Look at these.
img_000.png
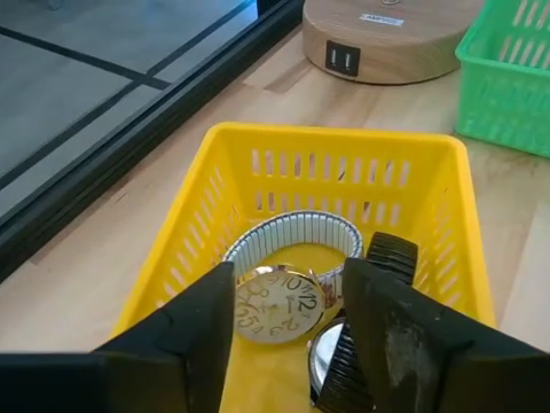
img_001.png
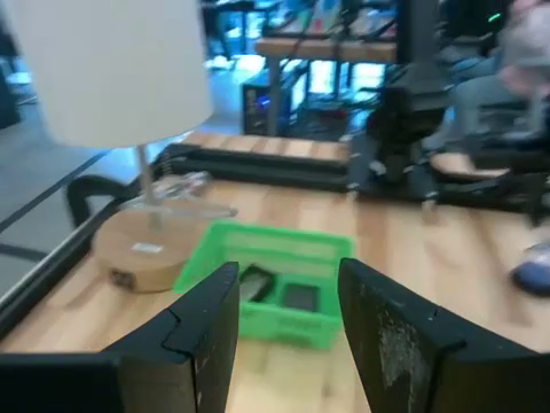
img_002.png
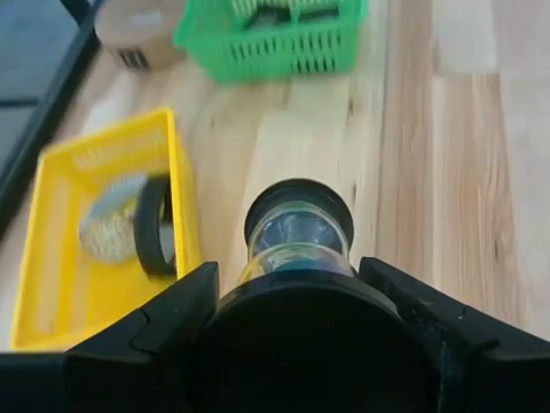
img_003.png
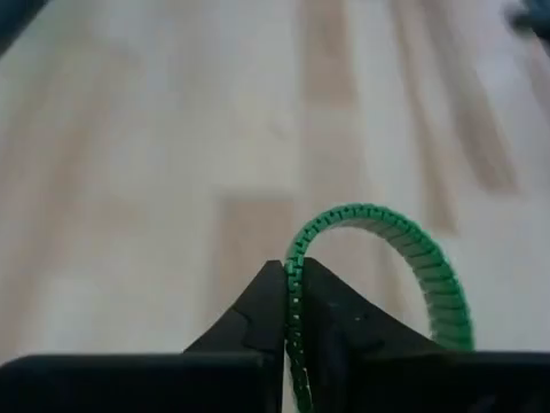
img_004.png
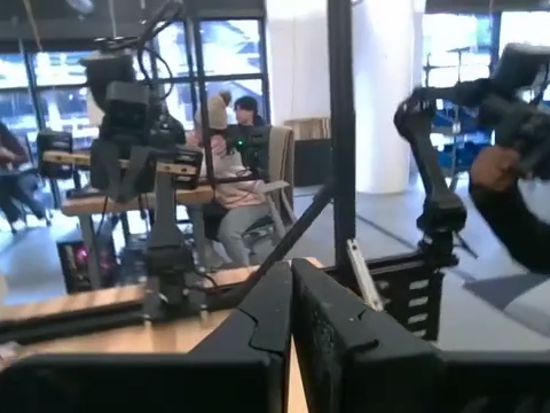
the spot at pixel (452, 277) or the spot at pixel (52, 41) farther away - The spot at pixel (52, 41).
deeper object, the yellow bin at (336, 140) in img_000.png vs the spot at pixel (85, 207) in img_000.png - The spot at pixel (85, 207) in img_000.png.
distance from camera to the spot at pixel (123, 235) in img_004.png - 276.6 cm.
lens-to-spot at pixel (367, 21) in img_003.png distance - 29.6 cm.
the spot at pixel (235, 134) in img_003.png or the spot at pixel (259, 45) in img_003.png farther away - The spot at pixel (259, 45) in img_003.png.
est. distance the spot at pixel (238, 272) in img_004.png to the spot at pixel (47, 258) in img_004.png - 264.2 cm.
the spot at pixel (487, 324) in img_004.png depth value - 202.4 cm.
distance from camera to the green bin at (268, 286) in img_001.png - 38.7 cm.
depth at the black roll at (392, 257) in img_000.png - 14.4 cm.
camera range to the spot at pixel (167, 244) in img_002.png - 25.1 cm.
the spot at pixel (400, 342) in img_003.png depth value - 6.1 cm.
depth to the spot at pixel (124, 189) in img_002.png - 29.2 cm.
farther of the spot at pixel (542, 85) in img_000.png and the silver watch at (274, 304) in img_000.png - The spot at pixel (542, 85) in img_000.png.
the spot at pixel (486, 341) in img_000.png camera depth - 6.2 cm.
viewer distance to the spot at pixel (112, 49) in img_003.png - 28.6 cm.
